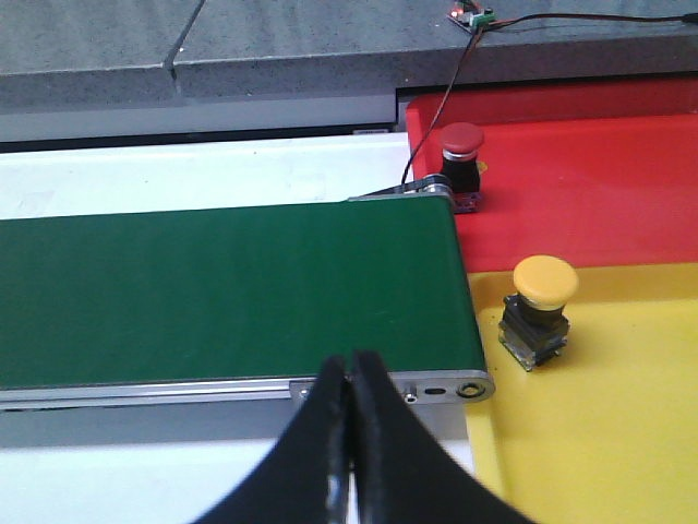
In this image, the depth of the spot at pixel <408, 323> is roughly 32.3 centimetres.
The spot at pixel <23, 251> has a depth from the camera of 39.2 centimetres.
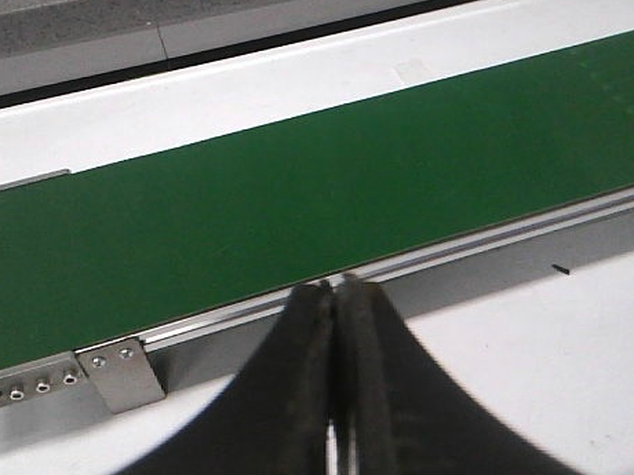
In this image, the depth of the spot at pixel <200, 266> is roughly 41.8 centimetres.
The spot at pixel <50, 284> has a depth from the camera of 42.1 centimetres.
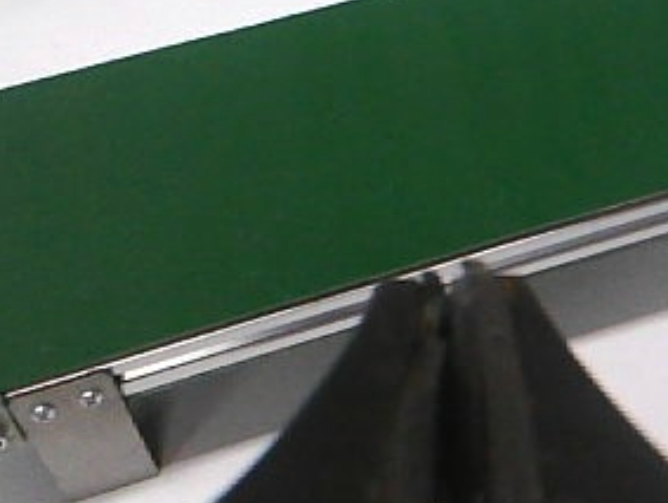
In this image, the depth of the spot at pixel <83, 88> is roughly 48.6 centimetres.
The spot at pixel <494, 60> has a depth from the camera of 45.8 centimetres.
